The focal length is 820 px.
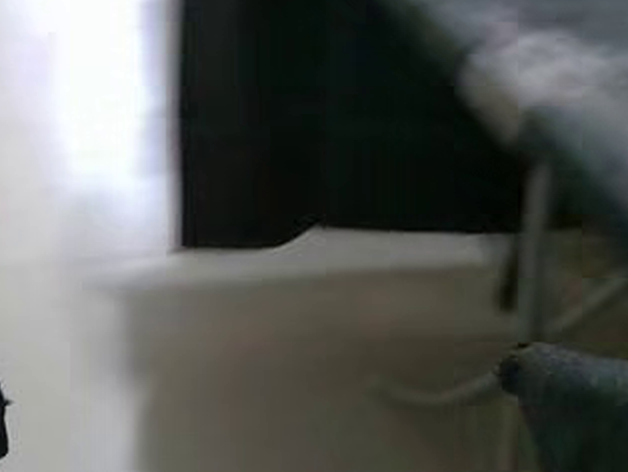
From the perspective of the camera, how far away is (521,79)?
0.39 meters

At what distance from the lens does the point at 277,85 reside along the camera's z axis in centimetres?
95.7

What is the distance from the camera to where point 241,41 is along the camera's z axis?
931 millimetres

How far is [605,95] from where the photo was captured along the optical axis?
1.200 feet

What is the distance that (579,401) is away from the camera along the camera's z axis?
93 mm

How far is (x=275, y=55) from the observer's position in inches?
36.73

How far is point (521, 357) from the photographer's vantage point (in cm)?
10.9
